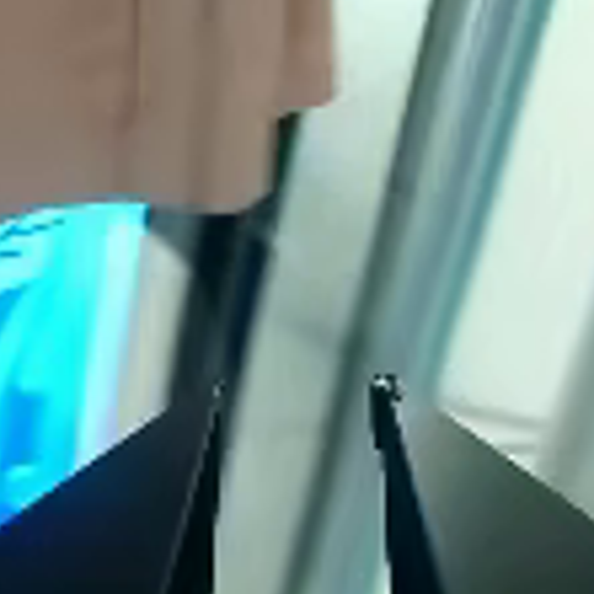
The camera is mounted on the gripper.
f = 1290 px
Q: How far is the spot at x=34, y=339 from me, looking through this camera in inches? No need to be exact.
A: 12
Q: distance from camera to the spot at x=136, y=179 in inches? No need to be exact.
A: 12
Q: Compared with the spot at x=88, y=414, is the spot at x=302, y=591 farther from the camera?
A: Yes
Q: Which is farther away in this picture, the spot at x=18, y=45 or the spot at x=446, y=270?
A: spot at x=446, y=270
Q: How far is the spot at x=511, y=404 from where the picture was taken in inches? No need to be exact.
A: 16
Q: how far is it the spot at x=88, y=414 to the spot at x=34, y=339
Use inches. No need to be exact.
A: 1
